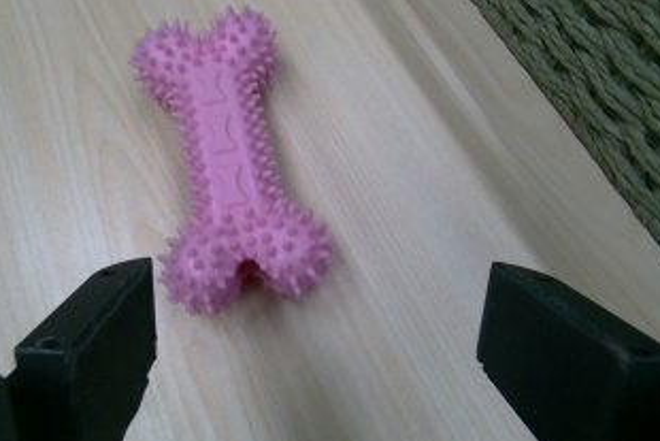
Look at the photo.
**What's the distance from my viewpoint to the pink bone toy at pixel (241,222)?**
around 0.152 m

